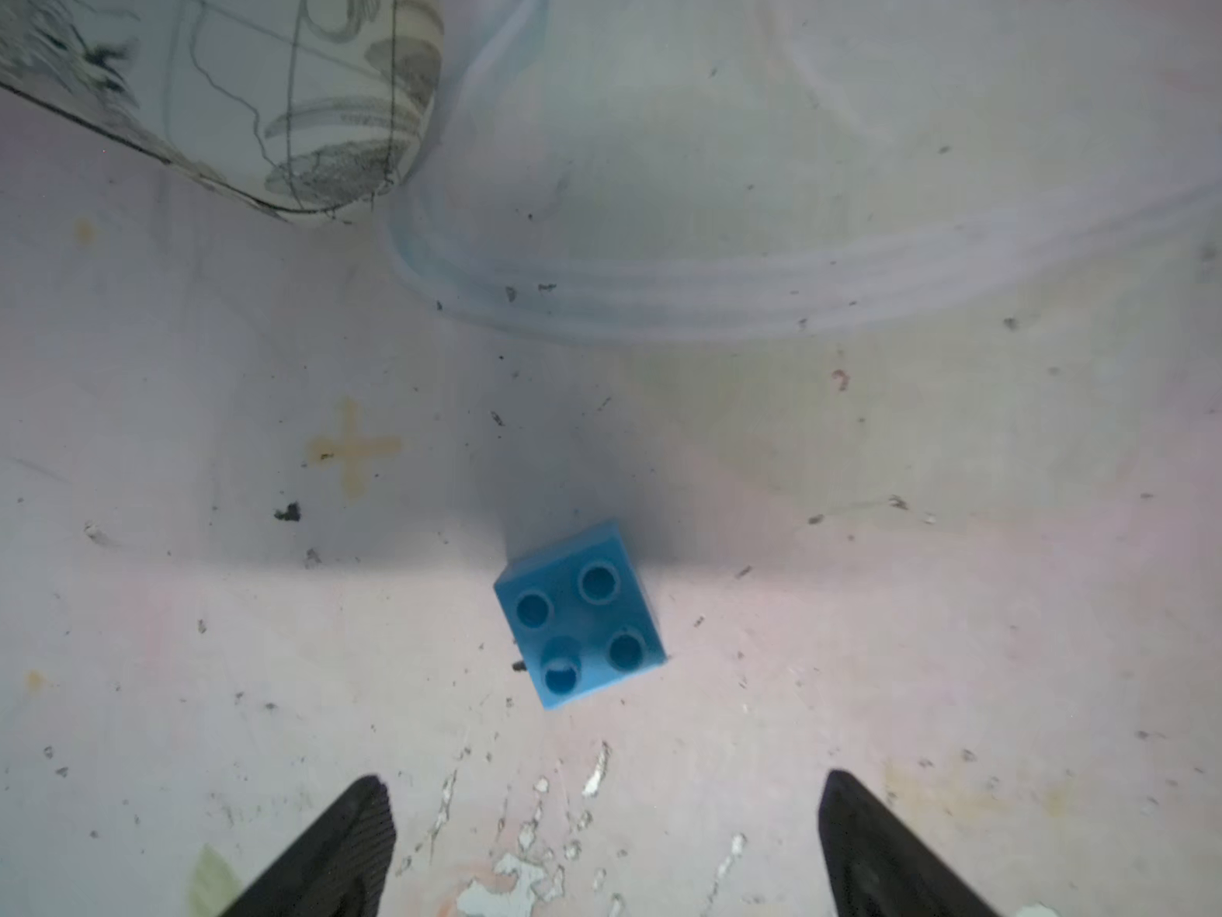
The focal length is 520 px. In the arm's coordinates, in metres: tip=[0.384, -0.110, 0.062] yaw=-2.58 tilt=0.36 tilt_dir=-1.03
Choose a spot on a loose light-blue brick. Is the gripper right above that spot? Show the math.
Loose light-blue brick: at (578, 616)
Spot straight below the gripper: (602, 695)
Offset right in the image: about -0.005 m
Offset up in the image: about 0.018 m
Image right, in the arm's axes = (cos(yaw), sin(yaw)) = (cos(-2.58), sin(-2.58)) = (-0.846, -0.533)
Image up, in the arm's axes = (-sin(yaw), cos(yaw)) = (0.533, -0.846)
Move = offset right * image right + offset up * image up = -0.005 * (-0.846, -0.533) + 0.018 * (0.533, -0.846) = (0.014, -0.013) m
Goal = tip + move = (0.384, -0.110) + (0.014, -0.013) = (0.398, -0.123) m
Length of the move = sqrt(0.014^2 + (-0.013)^2) = 0.019 m
Lined up (within 0.02 m)? 0.019 < 0.02, so yes
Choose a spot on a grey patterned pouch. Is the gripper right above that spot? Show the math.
Grey patterned pouch: at (236, 92)
Spot straight below the gripper: (602, 695)
Offset right in the image: about -0.067 m
Offset up in the image: about 0.119 m
Image right, in the arm's axes = (cos(yaw), sin(yaw)) = (cos(-2.58), sin(-2.58)) = (-0.846, -0.533)
Image up, in the arm's axes = (-sin(yaw), cos(yaw)) = (0.533, -0.846)
Move = offset right * image right + offset up * image up = -0.067 * (-0.846, -0.533) + 0.119 * (0.533, -0.846) = (0.120, -0.065) m
Goal = tip + move = (0.384, -0.110) + (0.120, -0.065) = (0.504, -0.175) m
Length of the move = sqrt(0.120^2 + (-0.065)^2) = 0.136 m
Lined up (within 0.02 m)? 0.136 >= 0.02, so no
